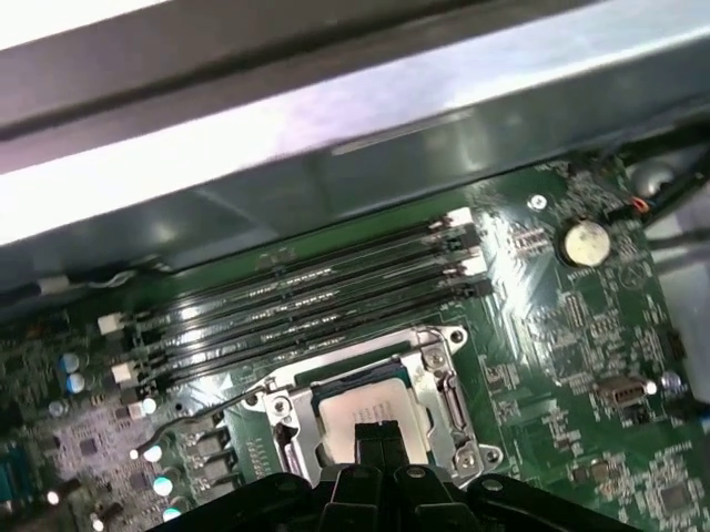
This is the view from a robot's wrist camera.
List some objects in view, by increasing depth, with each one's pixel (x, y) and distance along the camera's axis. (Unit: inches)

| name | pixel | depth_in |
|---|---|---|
| cylindrical capacitor | [56, 495] | 7.0 |
| cylindrical capacitor | [70, 362] | 7.2 |
| cylindrical capacitor | [164, 483] | 7.2 |
| cylindrical capacitor | [75, 382] | 7.2 |
| cylindrical capacitor | [154, 453] | 7.2 |
| cylindrical capacitor | [149, 406] | 7.2 |
| metal CPU socket | [312, 407] | 7.3 |
| cylindrical capacitor | [57, 408] | 7.5 |
| cylindrical capacitor | [179, 507] | 7.5 |
| green motherboard | [567, 365] | 7.7 |

